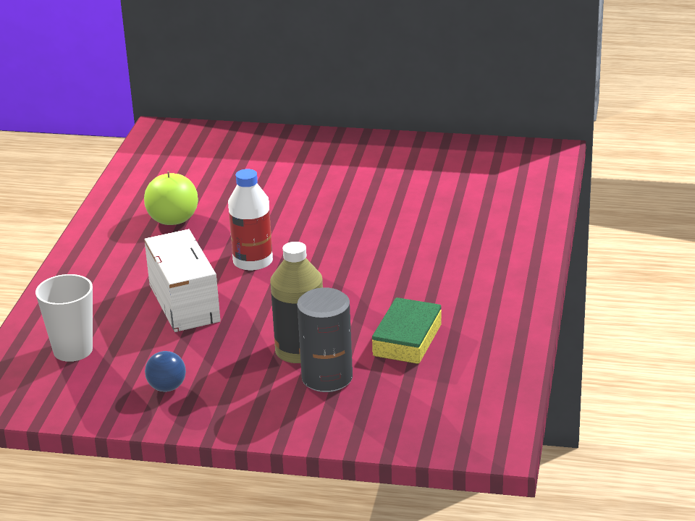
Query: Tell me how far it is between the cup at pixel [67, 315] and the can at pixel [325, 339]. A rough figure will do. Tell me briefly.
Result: About 1 foot apart.
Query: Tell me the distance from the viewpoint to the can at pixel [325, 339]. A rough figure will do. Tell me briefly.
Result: Somewhere near 7 feet.
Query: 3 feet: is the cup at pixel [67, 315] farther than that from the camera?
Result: Yep
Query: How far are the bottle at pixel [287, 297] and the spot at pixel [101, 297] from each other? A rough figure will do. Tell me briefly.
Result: 1 foot or so.
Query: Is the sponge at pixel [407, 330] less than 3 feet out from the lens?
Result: Nope
